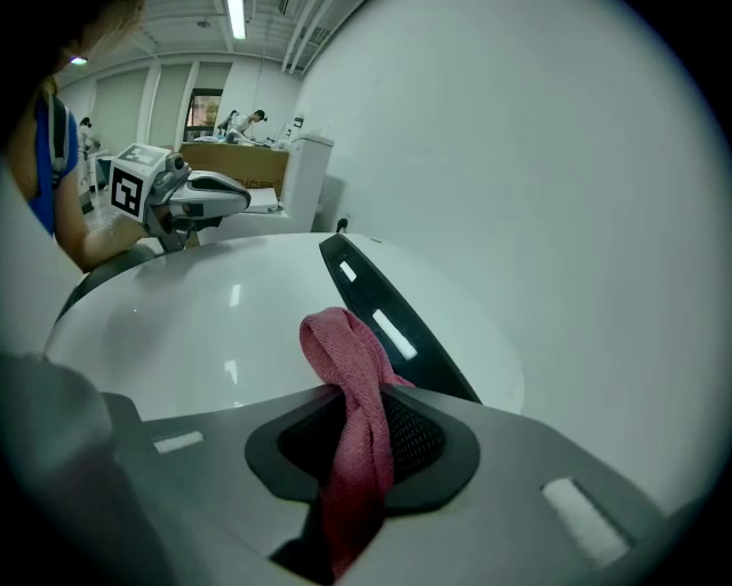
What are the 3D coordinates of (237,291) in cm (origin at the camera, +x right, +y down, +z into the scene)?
(-13.4, -0.7, 15.6)

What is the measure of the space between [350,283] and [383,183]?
44.6cm

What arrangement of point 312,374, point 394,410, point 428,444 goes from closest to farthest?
1. point 428,444
2. point 394,410
3. point 312,374

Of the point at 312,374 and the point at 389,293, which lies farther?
the point at 389,293

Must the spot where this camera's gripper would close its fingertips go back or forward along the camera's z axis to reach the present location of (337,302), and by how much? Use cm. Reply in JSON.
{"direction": "forward", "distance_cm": 6.8}

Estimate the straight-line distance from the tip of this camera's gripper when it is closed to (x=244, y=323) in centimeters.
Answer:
10.7

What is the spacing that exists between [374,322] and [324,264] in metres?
0.110

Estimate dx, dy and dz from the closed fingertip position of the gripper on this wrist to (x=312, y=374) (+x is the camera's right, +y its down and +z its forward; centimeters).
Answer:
(-3.2, 0.3, 1.1)

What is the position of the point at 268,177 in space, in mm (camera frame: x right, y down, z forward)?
(-562, -693, 802)

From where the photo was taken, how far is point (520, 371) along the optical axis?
0.172 m

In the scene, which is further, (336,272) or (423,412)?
(336,272)

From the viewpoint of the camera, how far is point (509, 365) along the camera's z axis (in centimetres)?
16.8

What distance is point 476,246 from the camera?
0.286 m

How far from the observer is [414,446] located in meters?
0.068

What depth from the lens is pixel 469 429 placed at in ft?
0.167

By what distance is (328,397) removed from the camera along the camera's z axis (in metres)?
0.082

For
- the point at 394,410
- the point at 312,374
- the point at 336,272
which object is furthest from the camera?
the point at 336,272

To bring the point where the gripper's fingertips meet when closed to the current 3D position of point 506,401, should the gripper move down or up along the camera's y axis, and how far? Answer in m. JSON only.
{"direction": "down", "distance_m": 0.047}

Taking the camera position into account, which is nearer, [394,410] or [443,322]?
[394,410]

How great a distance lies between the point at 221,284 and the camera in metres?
0.158

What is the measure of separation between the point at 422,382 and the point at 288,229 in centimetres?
76.2

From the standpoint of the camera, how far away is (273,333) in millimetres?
134

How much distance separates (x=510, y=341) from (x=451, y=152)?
1.292 feet

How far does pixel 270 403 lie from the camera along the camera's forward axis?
0.067 m

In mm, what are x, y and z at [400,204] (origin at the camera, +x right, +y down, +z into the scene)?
(95, -255, 431)

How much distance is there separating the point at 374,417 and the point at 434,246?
363mm
